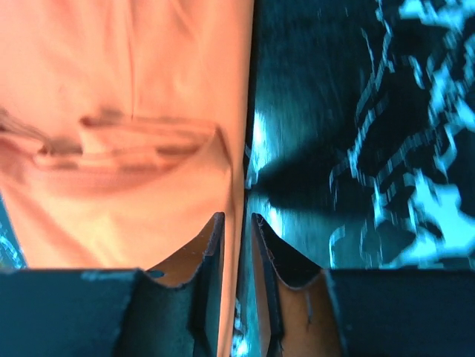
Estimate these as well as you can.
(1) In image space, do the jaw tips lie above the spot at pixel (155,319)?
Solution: Yes.
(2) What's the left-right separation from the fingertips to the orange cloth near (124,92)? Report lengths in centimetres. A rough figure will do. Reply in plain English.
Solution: Close to 6 cm to the left.
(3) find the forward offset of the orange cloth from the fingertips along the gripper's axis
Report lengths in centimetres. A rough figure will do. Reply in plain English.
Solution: 6 cm.
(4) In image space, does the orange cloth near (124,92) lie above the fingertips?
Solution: Yes.
